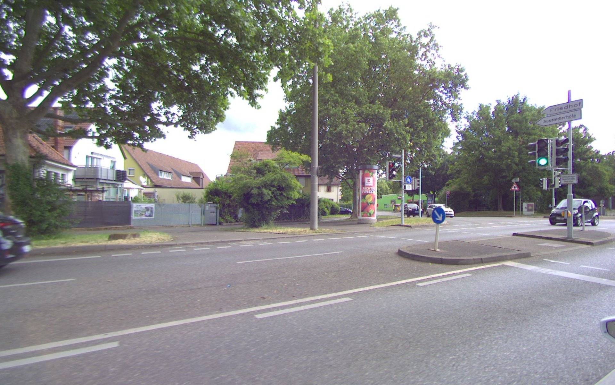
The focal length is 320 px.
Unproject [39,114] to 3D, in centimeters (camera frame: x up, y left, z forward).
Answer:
(276, 969, 1130)

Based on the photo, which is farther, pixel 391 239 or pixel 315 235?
pixel 315 235

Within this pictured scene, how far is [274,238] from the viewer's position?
11538mm

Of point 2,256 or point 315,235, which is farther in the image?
point 315,235

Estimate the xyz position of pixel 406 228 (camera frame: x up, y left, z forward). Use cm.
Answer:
(-153, -460, 1493)

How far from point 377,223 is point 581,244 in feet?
33.6

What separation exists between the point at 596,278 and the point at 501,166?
37.0 meters

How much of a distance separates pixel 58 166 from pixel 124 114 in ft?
30.1

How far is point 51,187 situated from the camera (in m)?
11.5

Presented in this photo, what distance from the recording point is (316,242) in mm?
10305

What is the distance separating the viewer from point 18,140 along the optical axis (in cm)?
1106

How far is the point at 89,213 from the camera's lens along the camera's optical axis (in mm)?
18687

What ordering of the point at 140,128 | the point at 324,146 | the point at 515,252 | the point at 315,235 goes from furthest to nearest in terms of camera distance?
the point at 324,146 → the point at 140,128 → the point at 315,235 → the point at 515,252

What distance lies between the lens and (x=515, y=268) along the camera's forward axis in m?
6.58

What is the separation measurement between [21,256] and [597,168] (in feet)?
169

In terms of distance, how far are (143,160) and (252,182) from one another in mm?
38180

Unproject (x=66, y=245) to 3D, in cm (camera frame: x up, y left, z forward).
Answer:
(-101, 504, 654)

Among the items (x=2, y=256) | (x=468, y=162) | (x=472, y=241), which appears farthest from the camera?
(x=468, y=162)

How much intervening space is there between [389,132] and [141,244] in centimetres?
1952

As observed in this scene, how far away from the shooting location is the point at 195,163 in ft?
245

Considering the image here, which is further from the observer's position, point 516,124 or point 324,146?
point 516,124

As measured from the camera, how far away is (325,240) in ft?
34.5

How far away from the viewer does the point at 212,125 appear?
17.9 meters
